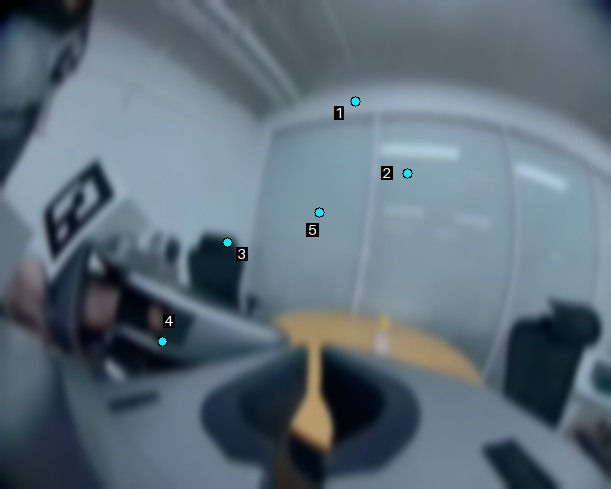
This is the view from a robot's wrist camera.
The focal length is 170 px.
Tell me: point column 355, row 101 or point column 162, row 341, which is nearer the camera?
Point column 162, row 341 is the nearer one.
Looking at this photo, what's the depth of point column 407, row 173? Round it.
Maybe 4 feet.
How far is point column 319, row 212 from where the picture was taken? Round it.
Estimated at 5 feet.
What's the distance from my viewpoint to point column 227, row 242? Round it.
Estimated at 5 feet.
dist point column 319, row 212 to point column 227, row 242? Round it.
~3 feet
